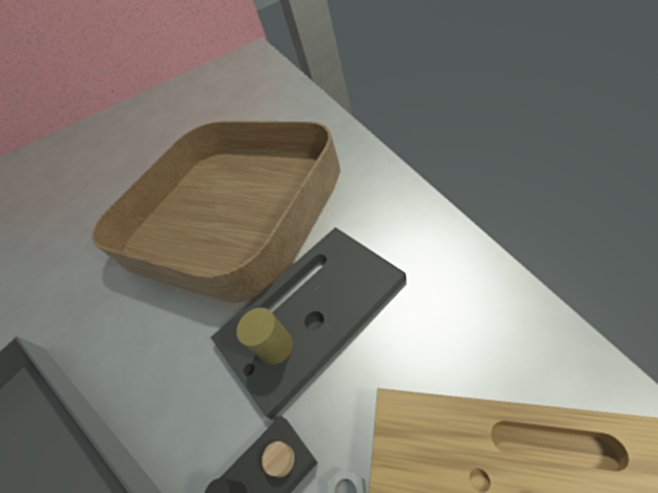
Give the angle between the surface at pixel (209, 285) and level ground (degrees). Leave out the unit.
90

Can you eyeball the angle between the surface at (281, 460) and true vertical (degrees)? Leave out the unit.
90

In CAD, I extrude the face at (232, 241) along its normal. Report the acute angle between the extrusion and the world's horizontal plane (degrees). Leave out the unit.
90

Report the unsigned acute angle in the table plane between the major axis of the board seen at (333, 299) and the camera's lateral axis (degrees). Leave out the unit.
43

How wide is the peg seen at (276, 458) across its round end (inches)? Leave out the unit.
0.9

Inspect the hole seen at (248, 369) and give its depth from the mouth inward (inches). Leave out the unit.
0.5

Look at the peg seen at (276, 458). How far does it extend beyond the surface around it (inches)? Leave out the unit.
0.4

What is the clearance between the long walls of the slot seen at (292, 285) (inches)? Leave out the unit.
0.7

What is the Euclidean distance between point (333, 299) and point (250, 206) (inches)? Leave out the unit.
8.6

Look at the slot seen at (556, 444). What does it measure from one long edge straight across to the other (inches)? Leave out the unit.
0.8

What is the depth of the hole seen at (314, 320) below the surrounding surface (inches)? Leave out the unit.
0.4

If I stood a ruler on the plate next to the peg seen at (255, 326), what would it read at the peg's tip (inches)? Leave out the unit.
1.8

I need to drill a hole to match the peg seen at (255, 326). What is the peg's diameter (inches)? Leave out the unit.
1.4

